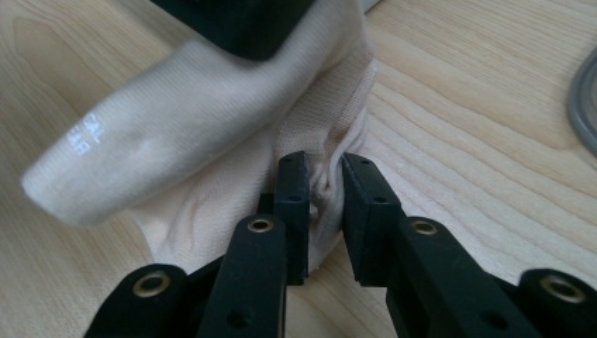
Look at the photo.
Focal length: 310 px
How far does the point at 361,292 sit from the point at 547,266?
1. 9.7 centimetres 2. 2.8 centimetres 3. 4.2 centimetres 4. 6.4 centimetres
4.
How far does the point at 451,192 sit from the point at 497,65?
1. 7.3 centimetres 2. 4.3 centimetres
1.
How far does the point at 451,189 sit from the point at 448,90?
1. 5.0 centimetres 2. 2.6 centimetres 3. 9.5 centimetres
1.
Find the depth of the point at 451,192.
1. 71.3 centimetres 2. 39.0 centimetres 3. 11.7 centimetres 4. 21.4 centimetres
3.
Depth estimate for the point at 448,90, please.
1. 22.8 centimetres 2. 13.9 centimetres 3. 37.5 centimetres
2.
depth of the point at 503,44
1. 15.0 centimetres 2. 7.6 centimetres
1.
